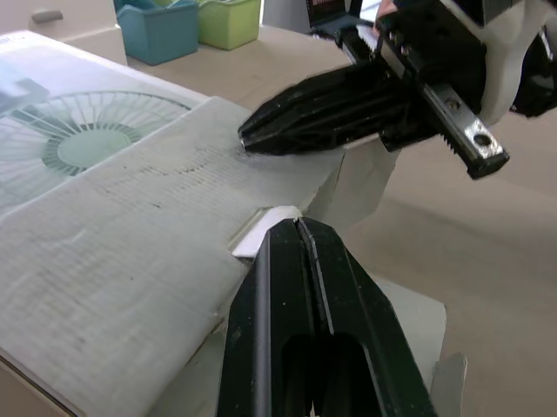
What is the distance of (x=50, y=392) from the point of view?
7.5cm

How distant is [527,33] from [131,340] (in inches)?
6.70

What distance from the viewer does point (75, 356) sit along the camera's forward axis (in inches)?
3.18

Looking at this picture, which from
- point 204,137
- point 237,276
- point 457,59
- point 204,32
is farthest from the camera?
point 204,32

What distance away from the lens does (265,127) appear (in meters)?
0.153

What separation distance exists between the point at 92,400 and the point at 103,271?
37 millimetres

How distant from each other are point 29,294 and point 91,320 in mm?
20

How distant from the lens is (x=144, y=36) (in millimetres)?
383

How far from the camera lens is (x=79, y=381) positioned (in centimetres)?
7.7

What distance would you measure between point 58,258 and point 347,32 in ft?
0.550

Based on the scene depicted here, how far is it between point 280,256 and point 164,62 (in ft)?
1.448

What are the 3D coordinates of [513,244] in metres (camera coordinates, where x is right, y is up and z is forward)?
(0.174, -0.027, 0.251)

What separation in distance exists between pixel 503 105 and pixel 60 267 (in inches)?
6.94

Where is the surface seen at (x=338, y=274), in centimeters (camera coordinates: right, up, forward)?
(1.2, -1.3, 6.8)

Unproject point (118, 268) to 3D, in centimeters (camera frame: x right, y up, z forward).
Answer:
(-4.8, -1.8, 10.3)

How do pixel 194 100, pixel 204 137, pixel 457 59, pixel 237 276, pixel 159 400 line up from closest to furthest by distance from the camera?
pixel 159 400, pixel 237 276, pixel 457 59, pixel 204 137, pixel 194 100

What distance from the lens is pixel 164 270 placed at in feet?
0.341

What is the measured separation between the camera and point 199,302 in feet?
0.312

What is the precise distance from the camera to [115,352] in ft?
0.271

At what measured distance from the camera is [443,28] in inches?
5.46

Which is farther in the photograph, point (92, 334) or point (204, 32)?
point (204, 32)

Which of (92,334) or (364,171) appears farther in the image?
(364,171)

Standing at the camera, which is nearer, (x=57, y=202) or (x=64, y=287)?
(x=64, y=287)
